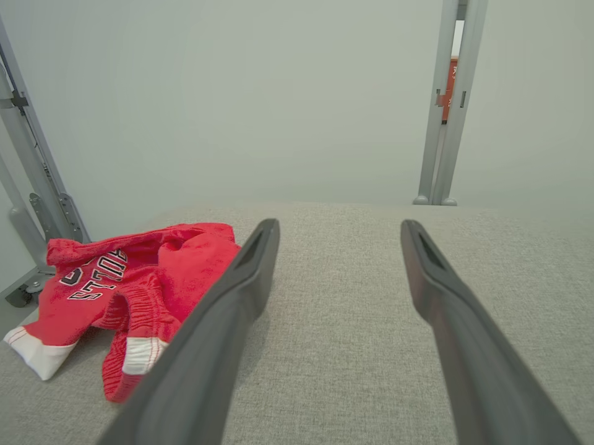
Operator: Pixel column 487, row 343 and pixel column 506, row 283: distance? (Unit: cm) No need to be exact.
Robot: 27
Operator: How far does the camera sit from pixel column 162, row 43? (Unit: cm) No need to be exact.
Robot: 68
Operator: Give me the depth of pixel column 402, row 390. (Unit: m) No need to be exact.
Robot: 0.20
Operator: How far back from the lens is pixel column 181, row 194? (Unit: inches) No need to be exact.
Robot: 34
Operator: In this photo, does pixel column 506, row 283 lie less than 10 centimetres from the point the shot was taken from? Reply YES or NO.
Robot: NO.
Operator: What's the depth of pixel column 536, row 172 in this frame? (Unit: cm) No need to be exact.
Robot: 66
